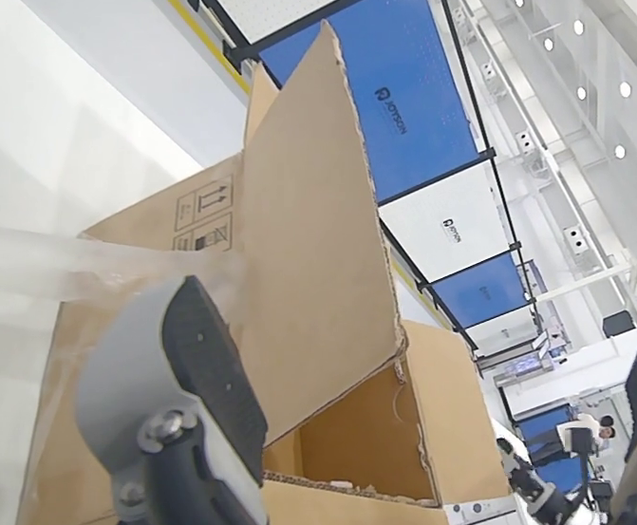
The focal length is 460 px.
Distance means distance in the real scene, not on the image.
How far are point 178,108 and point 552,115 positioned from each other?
660.7cm

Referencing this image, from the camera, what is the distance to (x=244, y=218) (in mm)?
293

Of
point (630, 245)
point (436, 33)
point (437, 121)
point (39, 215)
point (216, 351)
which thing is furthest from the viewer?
point (630, 245)

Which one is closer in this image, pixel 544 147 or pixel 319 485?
pixel 319 485

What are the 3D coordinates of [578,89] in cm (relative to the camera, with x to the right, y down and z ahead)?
(401.2, -276.8, 653.3)

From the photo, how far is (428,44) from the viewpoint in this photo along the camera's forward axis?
8.332 ft

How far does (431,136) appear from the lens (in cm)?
305.9

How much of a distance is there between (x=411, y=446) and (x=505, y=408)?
6113 millimetres

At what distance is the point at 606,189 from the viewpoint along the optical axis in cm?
616.8

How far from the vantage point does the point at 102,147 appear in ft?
1.582

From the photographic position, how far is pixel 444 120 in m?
2.962

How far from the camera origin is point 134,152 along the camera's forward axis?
0.519m

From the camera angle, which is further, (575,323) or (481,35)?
(481,35)

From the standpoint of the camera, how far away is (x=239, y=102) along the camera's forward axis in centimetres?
244.2

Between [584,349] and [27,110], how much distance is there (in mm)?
6285

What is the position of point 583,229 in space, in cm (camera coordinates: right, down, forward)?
(393.7, -53.4, 619.7)

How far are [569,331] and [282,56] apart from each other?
5.381 meters
